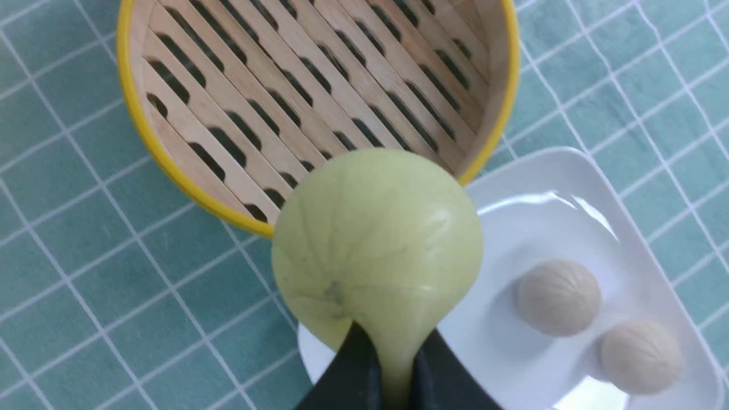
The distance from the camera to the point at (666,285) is 15.1 inches.
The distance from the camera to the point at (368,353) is 3.6 inches.
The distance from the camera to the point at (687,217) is 15.6 inches.
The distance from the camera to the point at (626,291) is 14.8 inches.
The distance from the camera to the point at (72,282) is 12.5 inches.
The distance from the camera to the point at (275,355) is 13.3 inches.
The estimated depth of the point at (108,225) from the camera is 12.7 inches.
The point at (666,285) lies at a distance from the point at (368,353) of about 14.5 inches.
